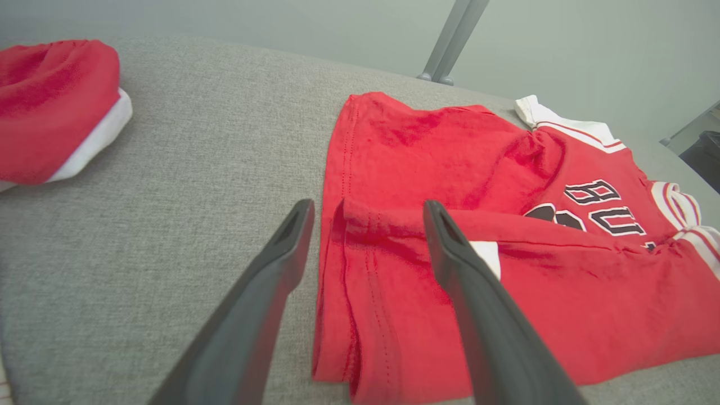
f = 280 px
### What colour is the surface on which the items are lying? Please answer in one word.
Grey

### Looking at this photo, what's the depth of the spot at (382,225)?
approx. 146 millimetres

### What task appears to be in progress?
A gripper appears to be folding or arranging a red garment.

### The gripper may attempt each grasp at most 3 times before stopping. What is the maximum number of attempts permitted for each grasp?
3 attempts

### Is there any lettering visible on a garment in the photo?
Yes, there is.

